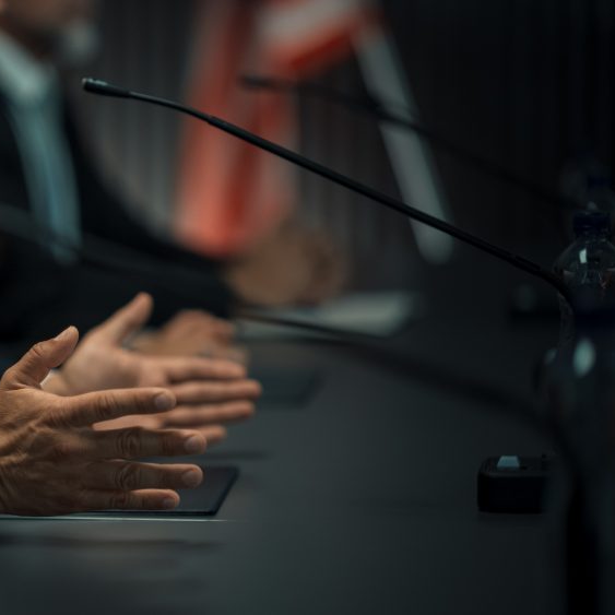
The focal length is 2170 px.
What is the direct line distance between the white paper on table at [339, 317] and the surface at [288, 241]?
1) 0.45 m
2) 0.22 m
2
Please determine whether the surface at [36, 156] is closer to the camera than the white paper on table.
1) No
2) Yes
1
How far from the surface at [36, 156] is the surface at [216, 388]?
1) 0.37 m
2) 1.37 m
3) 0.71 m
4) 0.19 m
2
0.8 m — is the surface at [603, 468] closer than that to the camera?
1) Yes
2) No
2
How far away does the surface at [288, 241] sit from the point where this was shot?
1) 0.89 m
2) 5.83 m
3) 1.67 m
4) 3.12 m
4
